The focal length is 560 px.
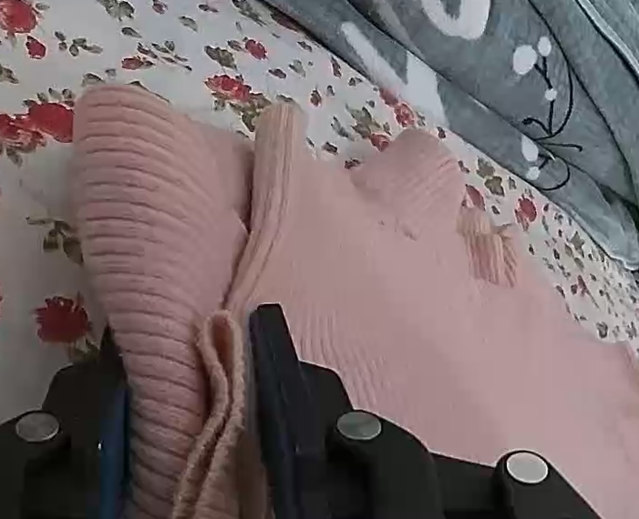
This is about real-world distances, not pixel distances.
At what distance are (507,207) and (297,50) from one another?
0.628ft

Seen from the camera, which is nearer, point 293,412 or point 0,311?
point 293,412

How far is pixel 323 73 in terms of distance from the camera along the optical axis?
0.971ft

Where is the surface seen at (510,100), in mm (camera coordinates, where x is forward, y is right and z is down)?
(376, 141, -107)

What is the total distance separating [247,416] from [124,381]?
0.87 inches

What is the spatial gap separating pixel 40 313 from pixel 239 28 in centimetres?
19.0

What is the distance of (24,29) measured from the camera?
6.55 inches

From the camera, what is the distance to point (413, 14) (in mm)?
309

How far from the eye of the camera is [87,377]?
0.292 ft

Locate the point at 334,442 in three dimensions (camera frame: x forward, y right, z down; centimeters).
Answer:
(8.3, 0.3, 2.8)

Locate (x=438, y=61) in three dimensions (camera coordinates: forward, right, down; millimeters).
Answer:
(339, 80, -122)

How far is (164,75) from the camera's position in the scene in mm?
207

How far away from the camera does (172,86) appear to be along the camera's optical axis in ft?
0.676

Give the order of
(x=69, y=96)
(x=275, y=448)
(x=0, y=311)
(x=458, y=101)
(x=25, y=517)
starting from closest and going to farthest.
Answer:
1. (x=25, y=517)
2. (x=275, y=448)
3. (x=0, y=311)
4. (x=69, y=96)
5. (x=458, y=101)

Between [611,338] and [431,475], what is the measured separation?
0.413 m

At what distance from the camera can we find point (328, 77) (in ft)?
0.974

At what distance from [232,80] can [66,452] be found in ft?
0.641

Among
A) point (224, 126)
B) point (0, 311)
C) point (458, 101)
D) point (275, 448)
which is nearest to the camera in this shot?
point (275, 448)

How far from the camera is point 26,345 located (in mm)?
115

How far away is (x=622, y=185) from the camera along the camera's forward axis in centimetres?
47.2

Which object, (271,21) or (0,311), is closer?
(0,311)

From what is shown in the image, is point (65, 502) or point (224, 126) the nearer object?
point (65, 502)

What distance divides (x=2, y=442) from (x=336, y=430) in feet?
0.163
